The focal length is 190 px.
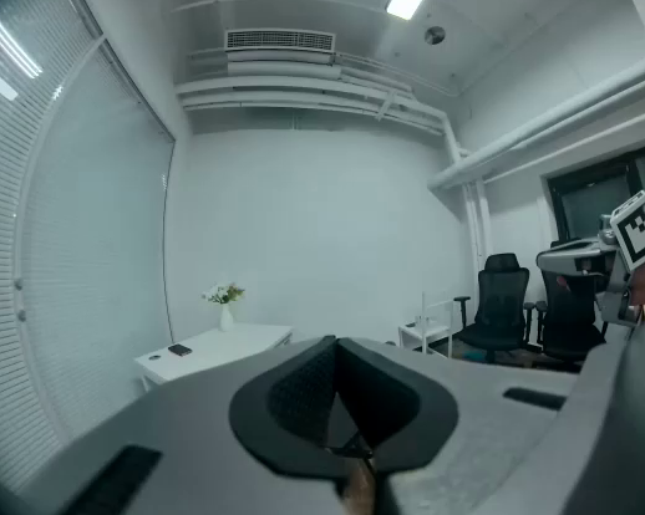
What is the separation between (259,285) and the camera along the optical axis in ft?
5.559

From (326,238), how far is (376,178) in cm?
91.6

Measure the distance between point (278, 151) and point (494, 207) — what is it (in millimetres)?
2527

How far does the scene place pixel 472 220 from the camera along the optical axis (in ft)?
5.848

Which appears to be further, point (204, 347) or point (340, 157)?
point (340, 157)

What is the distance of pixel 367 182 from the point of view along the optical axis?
193.6 cm

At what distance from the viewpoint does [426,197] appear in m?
2.068

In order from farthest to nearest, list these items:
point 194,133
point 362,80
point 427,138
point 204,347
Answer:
point 427,138, point 194,133, point 362,80, point 204,347

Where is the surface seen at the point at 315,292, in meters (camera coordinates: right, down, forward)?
(-0.067, 0.339, 1.773)

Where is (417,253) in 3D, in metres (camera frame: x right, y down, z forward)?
(1.091, -0.044, 1.992)

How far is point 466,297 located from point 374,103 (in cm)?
216.9

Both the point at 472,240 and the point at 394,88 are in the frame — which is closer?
the point at 394,88

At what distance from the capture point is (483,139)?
1.461 metres

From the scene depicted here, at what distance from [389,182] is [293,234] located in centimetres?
125.1

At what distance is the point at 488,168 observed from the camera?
138.9cm

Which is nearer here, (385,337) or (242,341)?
(242,341)

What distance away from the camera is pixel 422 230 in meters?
2.022

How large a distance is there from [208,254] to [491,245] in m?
2.905

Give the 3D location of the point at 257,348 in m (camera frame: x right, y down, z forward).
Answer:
(-0.358, 0.499, 0.950)

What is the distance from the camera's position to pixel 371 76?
1.396 metres

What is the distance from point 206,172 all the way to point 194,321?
4.805 ft

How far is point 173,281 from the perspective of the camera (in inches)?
55.01

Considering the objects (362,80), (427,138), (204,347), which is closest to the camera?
(204,347)
